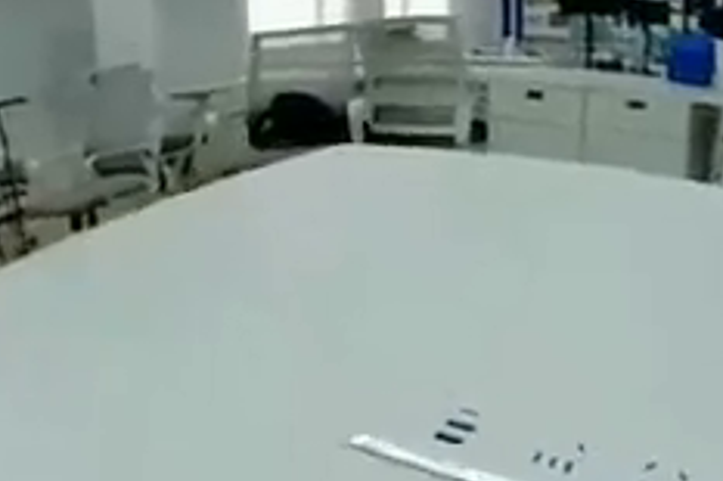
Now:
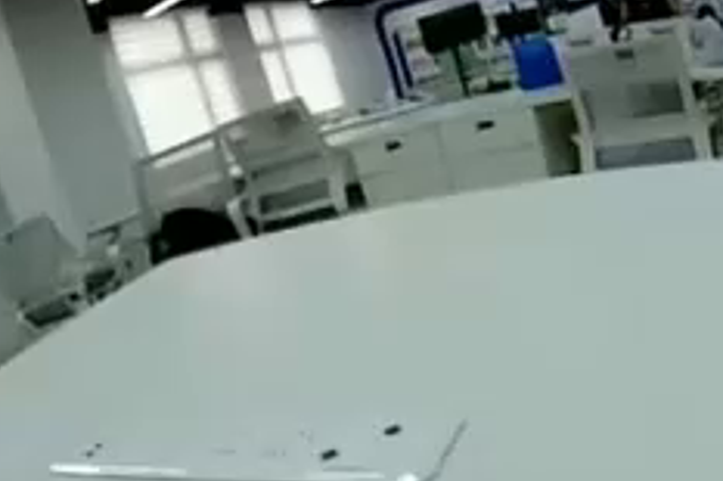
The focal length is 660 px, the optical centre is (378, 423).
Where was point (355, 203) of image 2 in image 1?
[477, 140]
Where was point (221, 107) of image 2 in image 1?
[333, 7]
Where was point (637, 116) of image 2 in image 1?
out of view
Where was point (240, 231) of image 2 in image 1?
[354, 135]
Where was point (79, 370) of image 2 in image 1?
[293, 254]
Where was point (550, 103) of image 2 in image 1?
[701, 105]
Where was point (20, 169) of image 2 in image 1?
[119, 13]
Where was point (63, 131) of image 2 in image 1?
out of view
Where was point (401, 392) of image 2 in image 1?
out of view
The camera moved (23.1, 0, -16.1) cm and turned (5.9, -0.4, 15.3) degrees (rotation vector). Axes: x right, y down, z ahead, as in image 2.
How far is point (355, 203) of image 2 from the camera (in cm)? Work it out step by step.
Match in image 1: (477, 140)
Lens distortion: too large to triangulate
Depth ≈ 274.7 cm
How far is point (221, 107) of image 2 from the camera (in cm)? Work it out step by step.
Match in image 1: (333, 7)
Lens distortion: too large to triangulate
Depth ≈ 560.3 cm
